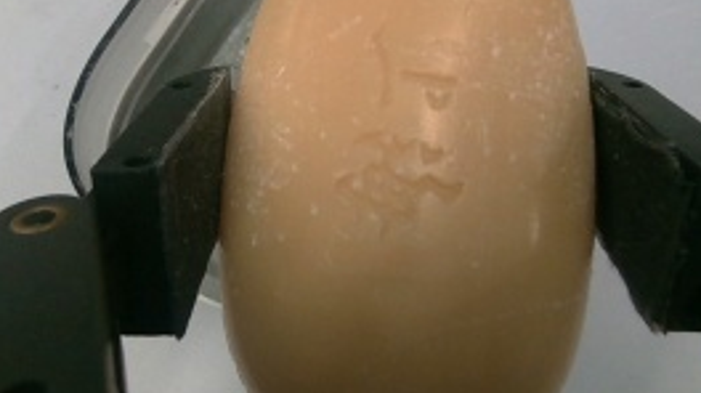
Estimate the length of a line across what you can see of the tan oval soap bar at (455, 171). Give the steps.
Physical size ≈ 5.4 cm
Endpoints: (226, 165), (592, 176)
Size in pixels = √((592 - 226)² + (176 - 165)²) = 366 px
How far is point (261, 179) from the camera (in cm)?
7.9
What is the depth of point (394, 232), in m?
0.073
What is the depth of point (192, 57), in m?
0.170
